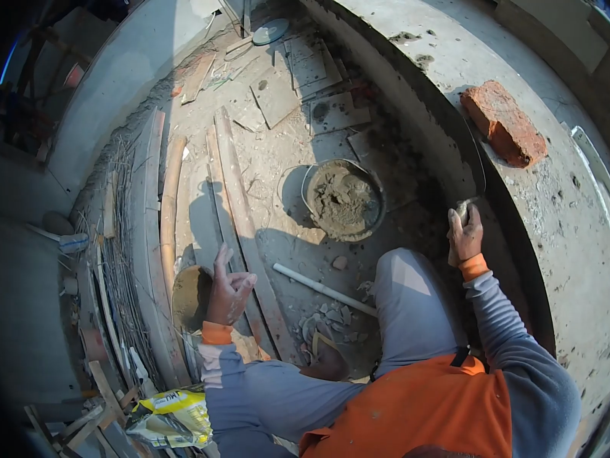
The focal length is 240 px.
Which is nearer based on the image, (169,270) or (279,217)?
(279,217)

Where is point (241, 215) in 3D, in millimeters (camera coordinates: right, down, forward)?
(-259, -55, 925)

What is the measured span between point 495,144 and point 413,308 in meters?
0.380

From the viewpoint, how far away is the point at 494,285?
0.329m

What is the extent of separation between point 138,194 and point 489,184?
155.7cm

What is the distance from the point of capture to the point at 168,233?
1.081m

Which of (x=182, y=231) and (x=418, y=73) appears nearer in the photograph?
(x=418, y=73)

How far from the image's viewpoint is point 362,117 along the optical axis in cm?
84.5

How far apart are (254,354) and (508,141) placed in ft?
3.314

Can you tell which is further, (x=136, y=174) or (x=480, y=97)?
(x=136, y=174)

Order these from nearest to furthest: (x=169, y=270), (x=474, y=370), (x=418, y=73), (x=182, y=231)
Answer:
(x=474, y=370), (x=418, y=73), (x=169, y=270), (x=182, y=231)

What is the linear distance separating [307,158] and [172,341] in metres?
1.043

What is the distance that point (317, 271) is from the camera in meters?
0.835

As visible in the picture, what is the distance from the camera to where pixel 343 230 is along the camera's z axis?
0.672m

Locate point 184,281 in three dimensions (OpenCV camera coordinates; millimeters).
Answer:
(-453, 193, 775)

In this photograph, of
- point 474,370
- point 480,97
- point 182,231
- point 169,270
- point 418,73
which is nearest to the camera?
point 480,97

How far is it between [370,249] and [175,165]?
3.769 feet

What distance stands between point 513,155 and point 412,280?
34.5 cm

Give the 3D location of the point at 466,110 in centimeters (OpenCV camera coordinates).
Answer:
(31.5, -23.8, 33.9)

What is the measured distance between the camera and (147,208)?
103.3 cm

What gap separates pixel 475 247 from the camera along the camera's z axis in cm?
36.1

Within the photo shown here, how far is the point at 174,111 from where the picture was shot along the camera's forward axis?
1.550 meters

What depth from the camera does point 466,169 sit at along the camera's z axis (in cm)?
44.8
